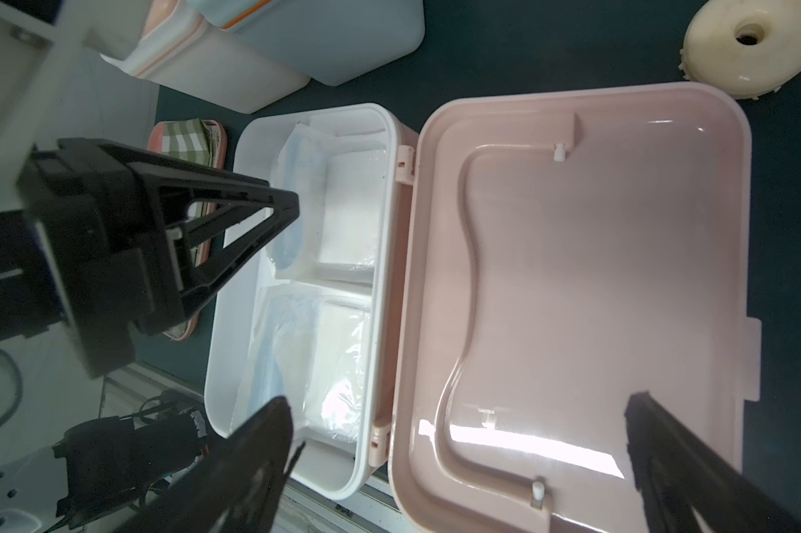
sideways offset of the lid at column 576, row 290 from fingertips:
right by 0.065 m
TCP advance needed to reach the lid at column 576, row 290:
0.085 m
